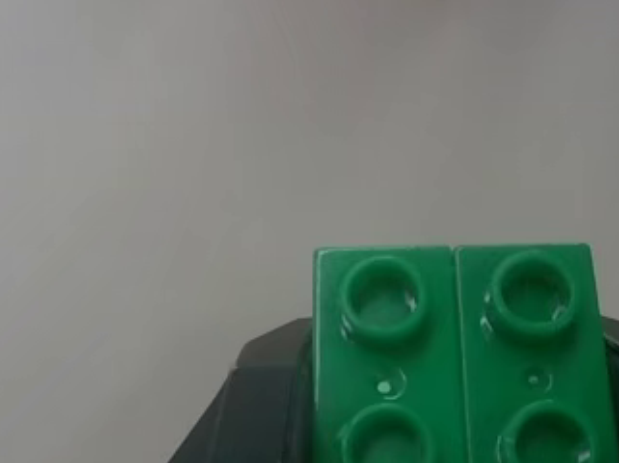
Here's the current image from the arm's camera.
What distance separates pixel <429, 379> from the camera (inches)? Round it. 3 in.
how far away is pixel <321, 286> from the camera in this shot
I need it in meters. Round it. The depth is 0.09 m.
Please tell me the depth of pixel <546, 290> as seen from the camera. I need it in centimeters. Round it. About 8 cm from the camera.
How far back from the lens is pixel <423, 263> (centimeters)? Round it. It's roughly 9 cm from the lens.
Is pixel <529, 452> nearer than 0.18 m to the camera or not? Yes
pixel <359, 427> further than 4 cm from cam Yes
